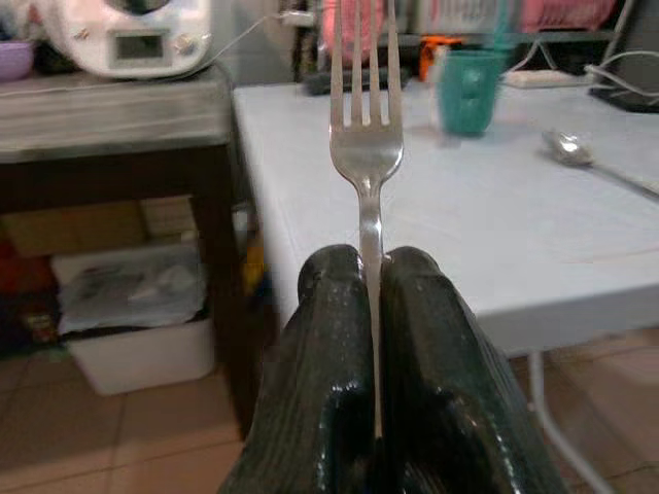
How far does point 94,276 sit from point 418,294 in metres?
1.105

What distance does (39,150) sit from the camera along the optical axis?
0.500m

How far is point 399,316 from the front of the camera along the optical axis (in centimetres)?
7.1

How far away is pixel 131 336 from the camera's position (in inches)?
36.22

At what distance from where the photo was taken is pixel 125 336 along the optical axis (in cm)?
91.7

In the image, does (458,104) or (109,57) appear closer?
(458,104)

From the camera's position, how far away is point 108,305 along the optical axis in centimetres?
91.5

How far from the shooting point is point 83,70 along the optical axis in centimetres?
97.6

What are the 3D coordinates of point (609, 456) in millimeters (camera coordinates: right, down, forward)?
(585, 453, 878)

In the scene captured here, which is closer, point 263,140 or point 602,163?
point 602,163

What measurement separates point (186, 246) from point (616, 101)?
0.955 m

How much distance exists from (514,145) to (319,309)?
0.473 m

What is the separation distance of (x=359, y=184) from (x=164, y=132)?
49.8 cm

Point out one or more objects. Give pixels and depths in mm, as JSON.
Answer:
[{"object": "silver fork", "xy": [366, 134], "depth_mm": 126}]

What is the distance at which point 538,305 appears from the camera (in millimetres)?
233

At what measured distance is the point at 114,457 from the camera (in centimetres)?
88.9

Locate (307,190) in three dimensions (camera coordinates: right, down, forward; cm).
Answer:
(-2.0, -4.5, 37.3)

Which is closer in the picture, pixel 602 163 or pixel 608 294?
pixel 608 294
